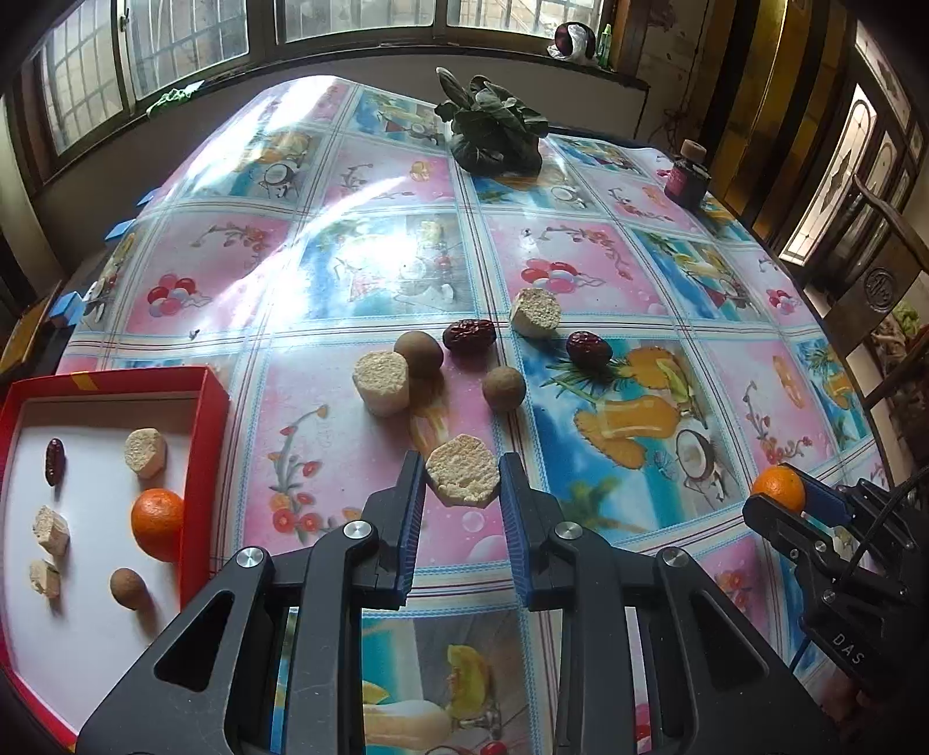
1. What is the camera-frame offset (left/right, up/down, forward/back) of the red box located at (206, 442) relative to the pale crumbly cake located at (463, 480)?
126 mm to the left / 1 mm up / 32 mm forward
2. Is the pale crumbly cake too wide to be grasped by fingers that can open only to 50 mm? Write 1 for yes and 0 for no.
0
